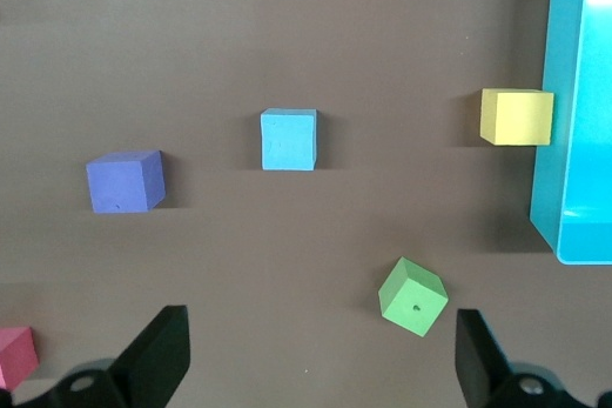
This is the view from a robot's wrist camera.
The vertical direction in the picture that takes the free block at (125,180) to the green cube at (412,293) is down.
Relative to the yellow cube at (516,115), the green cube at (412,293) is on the left in the image.
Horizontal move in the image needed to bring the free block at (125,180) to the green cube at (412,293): right.
